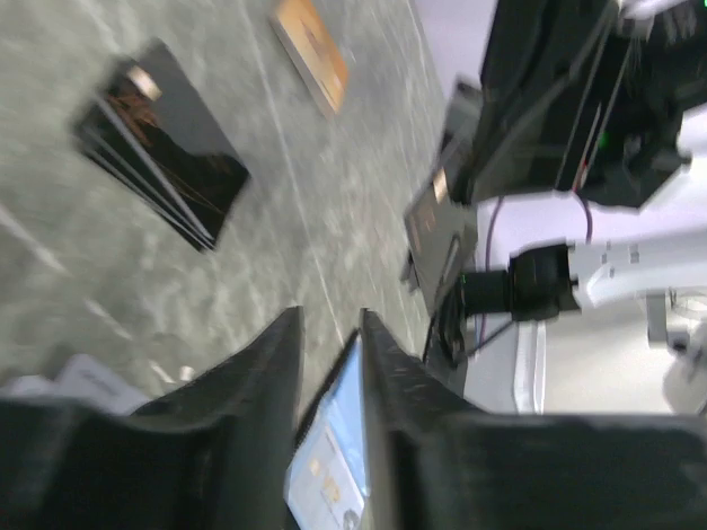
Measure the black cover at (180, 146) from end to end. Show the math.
Physical size ≈ 8.5 cm
Opposite edges: (106, 84), (237, 194)
Size in the image = √((237 - 106)² + (194 - 84)²) = 171 px
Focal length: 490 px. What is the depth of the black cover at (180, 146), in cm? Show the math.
Depth = focal length · physical size / size in the image = 490 · 8.5 / 171 = 24.4 cm
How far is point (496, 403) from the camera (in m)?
0.81
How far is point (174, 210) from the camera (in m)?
0.23
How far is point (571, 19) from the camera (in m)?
0.23
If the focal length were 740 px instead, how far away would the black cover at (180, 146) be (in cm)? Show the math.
Depth = focal length · physical size / size in the image = 740 · 8.5 / 171 = 36.8 cm
